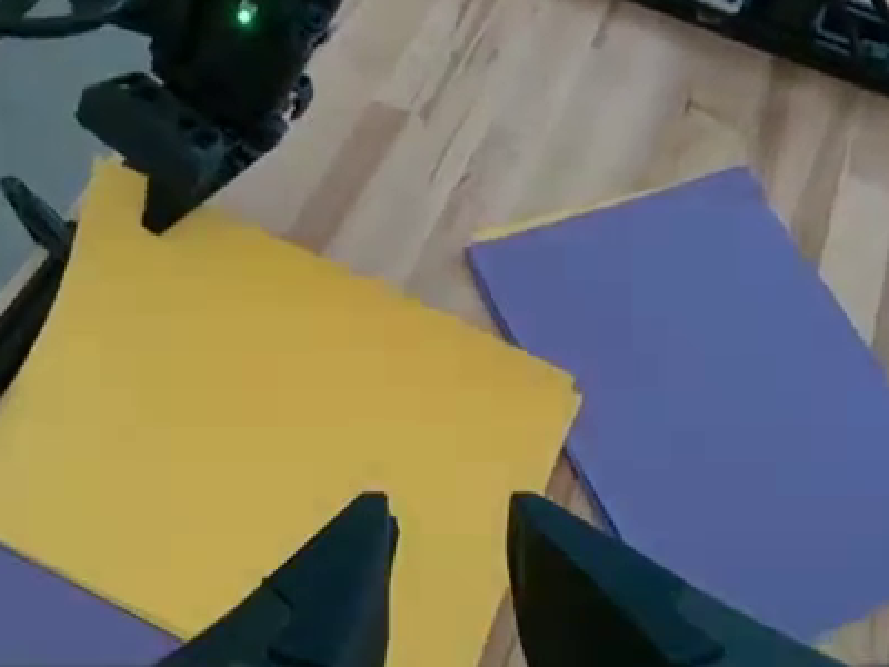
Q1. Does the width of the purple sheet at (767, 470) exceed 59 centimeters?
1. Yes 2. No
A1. 2

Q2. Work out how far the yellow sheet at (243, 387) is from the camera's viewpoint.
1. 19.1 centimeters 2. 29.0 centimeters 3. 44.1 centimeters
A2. 3

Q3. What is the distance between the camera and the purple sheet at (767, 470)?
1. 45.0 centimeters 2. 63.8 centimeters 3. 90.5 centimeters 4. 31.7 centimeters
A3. 1

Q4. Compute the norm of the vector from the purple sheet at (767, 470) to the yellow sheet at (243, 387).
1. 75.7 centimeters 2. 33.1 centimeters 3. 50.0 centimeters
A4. 2

